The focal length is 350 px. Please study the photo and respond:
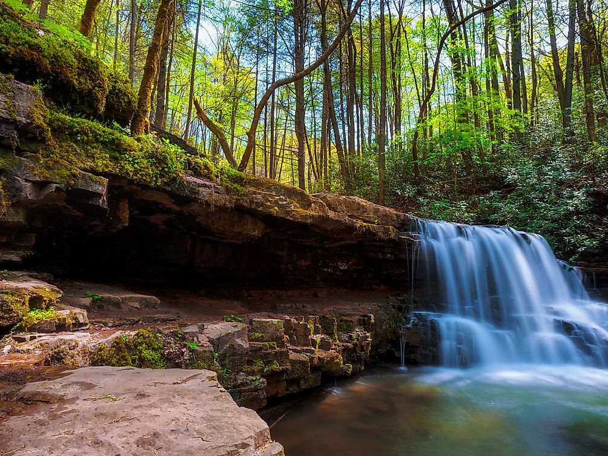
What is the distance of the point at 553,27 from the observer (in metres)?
14.9

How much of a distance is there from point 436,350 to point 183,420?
6.98m

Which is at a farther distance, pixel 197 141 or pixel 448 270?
pixel 197 141

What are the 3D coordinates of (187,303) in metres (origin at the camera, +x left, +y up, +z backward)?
(2.05, -1.34, -6.19)

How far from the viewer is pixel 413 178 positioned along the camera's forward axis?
15006mm

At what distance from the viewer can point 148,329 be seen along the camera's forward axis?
380 cm

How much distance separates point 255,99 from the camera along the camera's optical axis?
884 inches

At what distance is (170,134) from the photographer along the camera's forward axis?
21.6ft

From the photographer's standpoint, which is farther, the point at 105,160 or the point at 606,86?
the point at 606,86

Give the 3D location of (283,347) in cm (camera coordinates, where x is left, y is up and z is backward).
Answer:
(30, -176, -514)

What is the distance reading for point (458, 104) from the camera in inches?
506

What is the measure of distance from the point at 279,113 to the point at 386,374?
23335 mm

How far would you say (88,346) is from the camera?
3.07m

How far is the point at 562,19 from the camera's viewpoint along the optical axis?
47.8 ft

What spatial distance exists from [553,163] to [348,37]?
10089 millimetres

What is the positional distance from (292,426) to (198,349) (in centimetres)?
180

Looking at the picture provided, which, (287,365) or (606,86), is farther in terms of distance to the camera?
(606,86)

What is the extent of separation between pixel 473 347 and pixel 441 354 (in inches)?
29.9

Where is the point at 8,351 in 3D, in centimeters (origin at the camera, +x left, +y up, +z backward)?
(223, -94, -265)

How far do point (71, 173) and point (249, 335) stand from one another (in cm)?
304

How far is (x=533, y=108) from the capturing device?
58.6 feet

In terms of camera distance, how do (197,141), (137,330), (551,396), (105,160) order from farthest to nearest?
(197,141) > (551,396) > (105,160) > (137,330)

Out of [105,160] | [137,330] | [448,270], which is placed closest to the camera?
[137,330]
